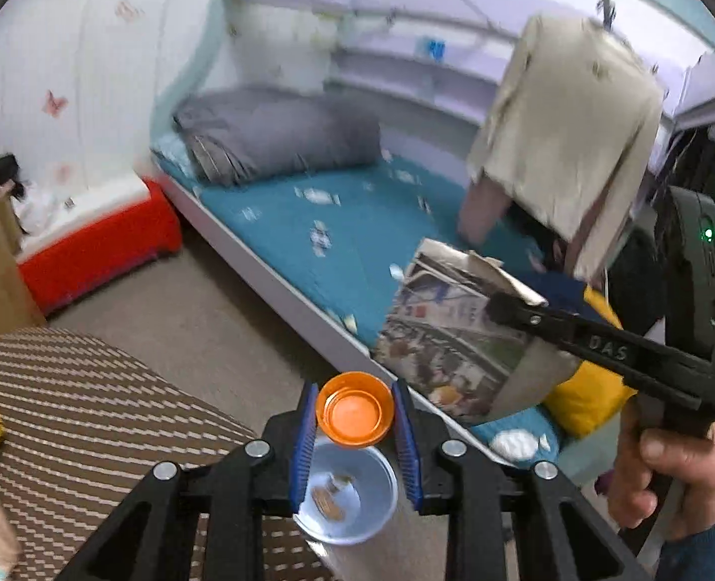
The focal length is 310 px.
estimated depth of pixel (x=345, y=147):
1287 mm
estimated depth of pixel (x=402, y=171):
1526 mm
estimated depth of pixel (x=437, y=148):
1556 mm
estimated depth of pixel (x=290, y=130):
1088 mm
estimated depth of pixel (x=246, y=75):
1316 mm
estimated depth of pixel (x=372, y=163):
1471 mm
